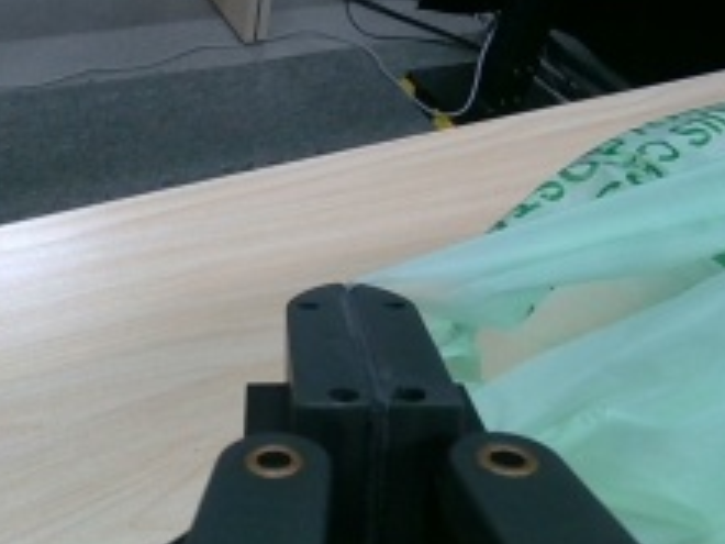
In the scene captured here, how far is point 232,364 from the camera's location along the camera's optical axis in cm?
30.7

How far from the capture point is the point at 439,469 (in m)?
0.082

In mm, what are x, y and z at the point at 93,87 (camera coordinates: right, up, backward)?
(-574, 394, -1483)

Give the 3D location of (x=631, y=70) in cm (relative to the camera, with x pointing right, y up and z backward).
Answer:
(53.6, 40.5, -151.8)

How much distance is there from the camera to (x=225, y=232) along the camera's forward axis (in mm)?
361

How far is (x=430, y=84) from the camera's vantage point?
5.552 ft

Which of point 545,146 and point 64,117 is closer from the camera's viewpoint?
point 545,146

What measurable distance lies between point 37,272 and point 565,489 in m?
0.303

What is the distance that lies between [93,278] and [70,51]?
1.439 meters

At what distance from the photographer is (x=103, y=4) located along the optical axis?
1725 mm

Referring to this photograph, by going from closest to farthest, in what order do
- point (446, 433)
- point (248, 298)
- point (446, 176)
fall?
point (446, 433), point (248, 298), point (446, 176)

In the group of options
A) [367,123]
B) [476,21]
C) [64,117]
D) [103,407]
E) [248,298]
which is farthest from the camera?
[476,21]

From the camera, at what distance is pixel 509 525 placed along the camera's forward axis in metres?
0.063

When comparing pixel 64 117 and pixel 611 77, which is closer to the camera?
pixel 64 117

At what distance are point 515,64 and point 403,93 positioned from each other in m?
0.255

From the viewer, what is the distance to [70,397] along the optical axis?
27.8 cm

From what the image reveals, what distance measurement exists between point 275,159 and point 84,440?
1206 mm

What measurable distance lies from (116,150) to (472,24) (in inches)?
41.95

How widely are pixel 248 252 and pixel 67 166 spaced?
108.9 cm

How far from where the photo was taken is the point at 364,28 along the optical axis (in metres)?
1.873

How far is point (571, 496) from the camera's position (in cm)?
6.8

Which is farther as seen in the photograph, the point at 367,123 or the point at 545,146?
the point at 367,123

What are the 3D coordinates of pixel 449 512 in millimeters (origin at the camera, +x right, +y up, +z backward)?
(9, -24, -72)
